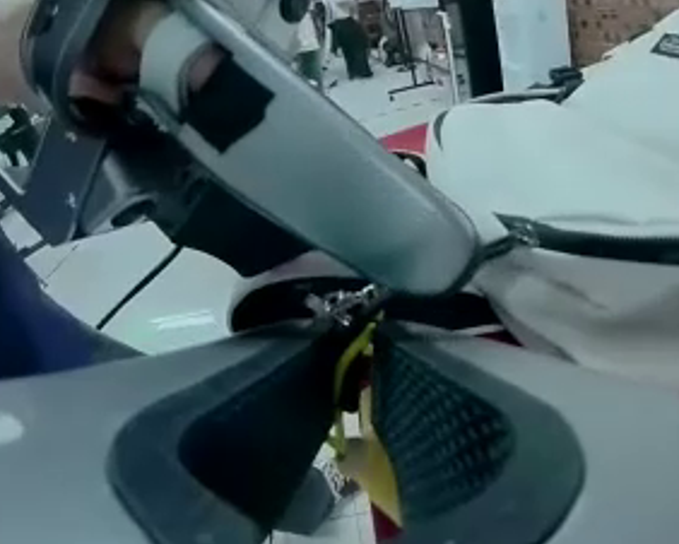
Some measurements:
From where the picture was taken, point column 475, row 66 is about 1986 mm away.
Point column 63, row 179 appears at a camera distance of 119 mm.
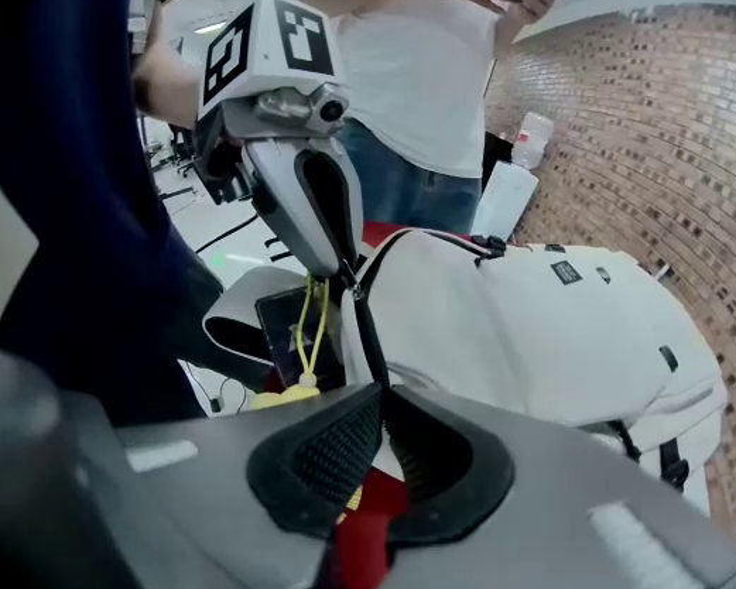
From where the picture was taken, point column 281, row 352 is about 154 mm away.
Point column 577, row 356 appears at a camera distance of 134 mm.
